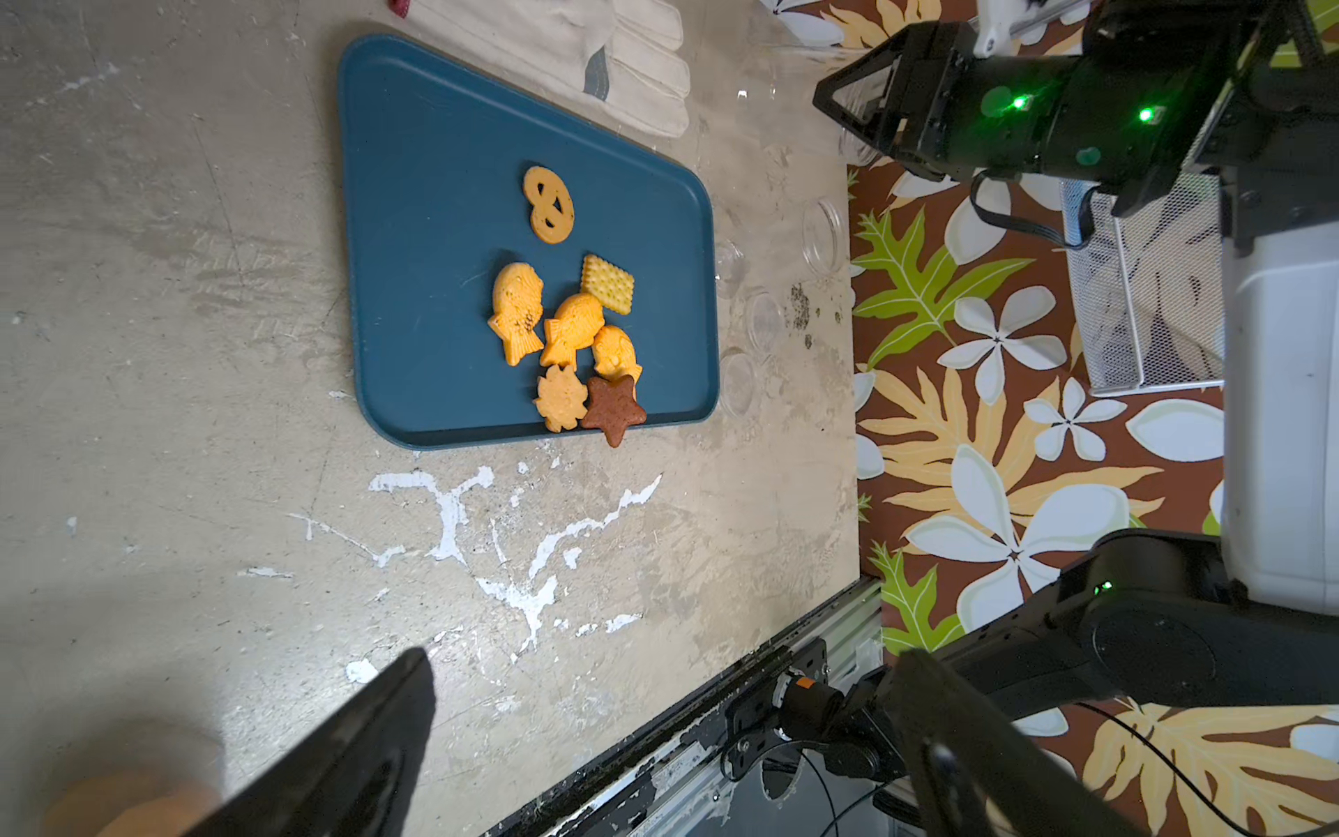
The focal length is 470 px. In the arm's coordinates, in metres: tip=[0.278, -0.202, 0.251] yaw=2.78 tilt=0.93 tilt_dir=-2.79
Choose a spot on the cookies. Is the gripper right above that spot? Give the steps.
Cookies: pixel (572, 326)
Spot straight below the gripper: (362, 538)
Error right in the picture ≈ 0.119 m
Error up in the picture ≈ 0.129 m
Picture right, in the arm's axes = (cos(yaw), sin(yaw)) = (cos(2.78), sin(2.78)) = (-0.935, 0.354)
Picture up, in the arm's axes = (-sin(yaw), cos(yaw)) = (-0.354, -0.935)
Move = error right · picture right + error up · picture up = 0.119 · (-0.935, 0.354) + 0.129 · (-0.354, -0.935) = (-0.157, -0.078) m
Target = tip + move = (0.278, -0.202) + (-0.157, -0.078) = (0.121, -0.280) m
Length of the move = √((-0.157)² + (-0.078)²) = 0.175 m
Lined up (within 0.02 m)? 0.175 ≥ 0.02, so no
